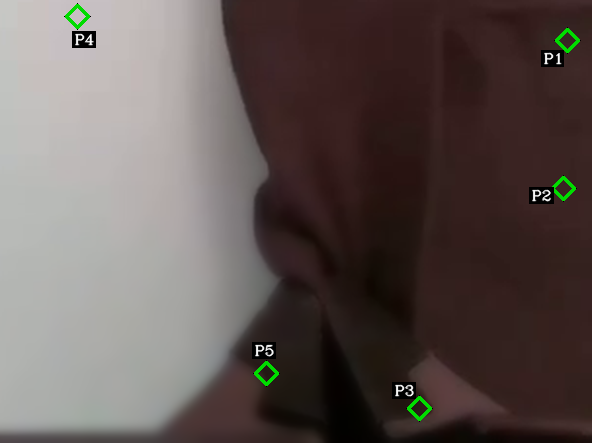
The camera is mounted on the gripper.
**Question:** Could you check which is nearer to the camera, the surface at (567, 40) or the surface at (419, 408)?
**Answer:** surface at (419, 408)

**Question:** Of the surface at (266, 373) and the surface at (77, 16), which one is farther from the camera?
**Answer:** surface at (77, 16)

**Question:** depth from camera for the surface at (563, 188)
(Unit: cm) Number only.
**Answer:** 17.1

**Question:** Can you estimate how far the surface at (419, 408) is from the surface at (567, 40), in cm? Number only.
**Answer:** 14.1

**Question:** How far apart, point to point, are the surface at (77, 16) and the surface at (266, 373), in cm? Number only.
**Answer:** 13.7

